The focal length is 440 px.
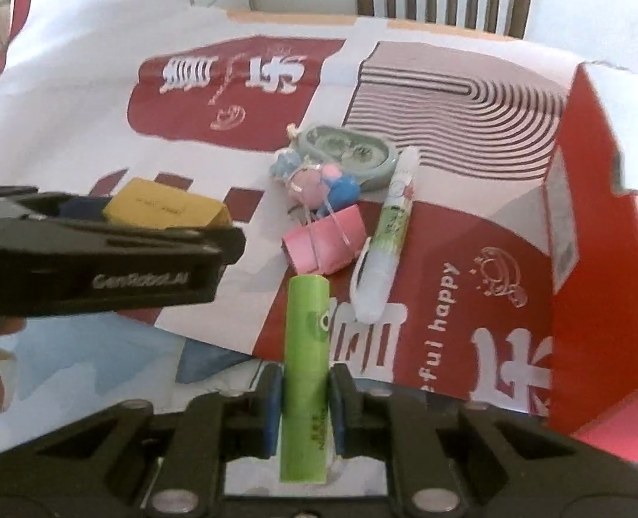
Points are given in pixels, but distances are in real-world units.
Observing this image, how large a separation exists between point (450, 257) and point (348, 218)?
0.221ft

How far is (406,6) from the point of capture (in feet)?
3.264

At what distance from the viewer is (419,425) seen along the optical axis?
80mm

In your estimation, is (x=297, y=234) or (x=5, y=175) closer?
(x=297, y=234)

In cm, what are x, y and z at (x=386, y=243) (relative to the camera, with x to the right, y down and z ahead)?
(3.9, -0.9, 25.7)

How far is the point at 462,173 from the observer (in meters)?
0.311

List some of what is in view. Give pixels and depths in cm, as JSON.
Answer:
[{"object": "pink clip", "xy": [326, 240], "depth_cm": 26.6}, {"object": "red box", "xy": [608, 246], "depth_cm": 17.1}, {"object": "green tube", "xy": [308, 377], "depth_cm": 12.6}, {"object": "white-green tube", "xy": [391, 234], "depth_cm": 26.0}]

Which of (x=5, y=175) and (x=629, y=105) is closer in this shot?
(x=629, y=105)

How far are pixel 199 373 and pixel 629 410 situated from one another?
0.711 ft

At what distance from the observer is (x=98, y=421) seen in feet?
0.253

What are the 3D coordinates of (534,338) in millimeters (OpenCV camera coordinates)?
(125, 45, 232)

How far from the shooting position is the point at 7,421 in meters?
0.226

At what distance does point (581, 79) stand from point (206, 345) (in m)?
0.279

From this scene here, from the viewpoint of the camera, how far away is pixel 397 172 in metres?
0.295

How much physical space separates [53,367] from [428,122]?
1.109 feet

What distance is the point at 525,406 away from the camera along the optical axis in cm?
20.9

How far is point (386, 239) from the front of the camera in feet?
0.847

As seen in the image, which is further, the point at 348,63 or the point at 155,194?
the point at 348,63
